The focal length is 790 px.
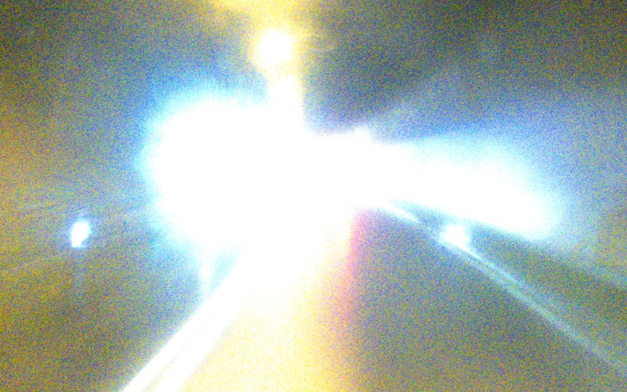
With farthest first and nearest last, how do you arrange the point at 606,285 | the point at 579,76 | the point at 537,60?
the point at 537,60 → the point at 579,76 → the point at 606,285

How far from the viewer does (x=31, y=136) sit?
17596 millimetres

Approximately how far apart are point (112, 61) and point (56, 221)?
5.80 metres

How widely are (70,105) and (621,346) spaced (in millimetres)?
15595

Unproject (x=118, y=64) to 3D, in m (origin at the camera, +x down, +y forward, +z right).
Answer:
(-3.54, 22.76, -5.49)

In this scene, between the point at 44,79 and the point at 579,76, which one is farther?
the point at 44,79

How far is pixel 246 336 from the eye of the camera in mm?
8100

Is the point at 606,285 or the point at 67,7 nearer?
the point at 606,285

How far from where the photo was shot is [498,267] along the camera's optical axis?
11.6 metres

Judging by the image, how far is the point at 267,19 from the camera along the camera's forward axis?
18791 mm

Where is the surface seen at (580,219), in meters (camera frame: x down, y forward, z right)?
(0.35, 12.42, 4.26)

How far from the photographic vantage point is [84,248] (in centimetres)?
1541

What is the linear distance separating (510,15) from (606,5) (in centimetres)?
542

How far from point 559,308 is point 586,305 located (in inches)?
21.5

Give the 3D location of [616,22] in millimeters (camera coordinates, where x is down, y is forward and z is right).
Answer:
(-2259, 10496, 4136)

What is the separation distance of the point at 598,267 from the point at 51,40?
1209cm

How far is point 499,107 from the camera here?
61.4ft

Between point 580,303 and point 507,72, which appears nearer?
point 580,303

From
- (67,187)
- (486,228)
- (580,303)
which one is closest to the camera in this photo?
(580,303)

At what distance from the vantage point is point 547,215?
46.4 feet

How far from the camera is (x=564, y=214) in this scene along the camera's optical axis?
12931mm

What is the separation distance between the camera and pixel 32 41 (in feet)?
55.4

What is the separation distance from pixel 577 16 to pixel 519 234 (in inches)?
190
